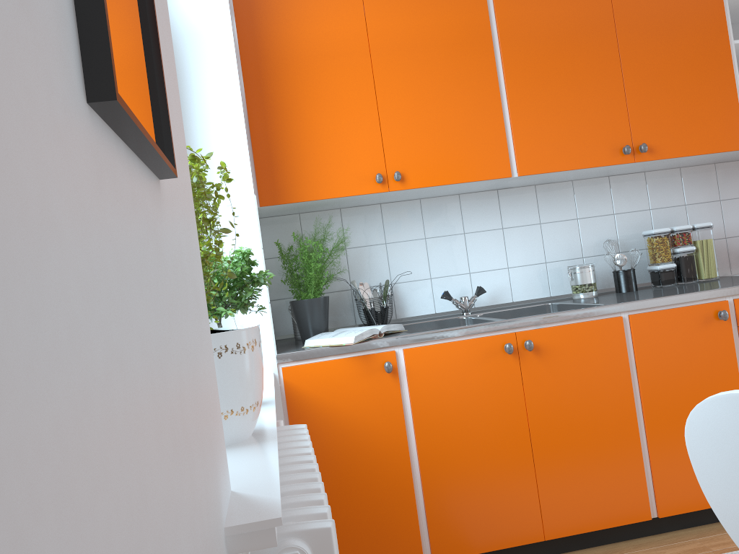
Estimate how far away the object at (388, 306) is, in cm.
280.7
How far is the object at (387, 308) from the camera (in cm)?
278.6
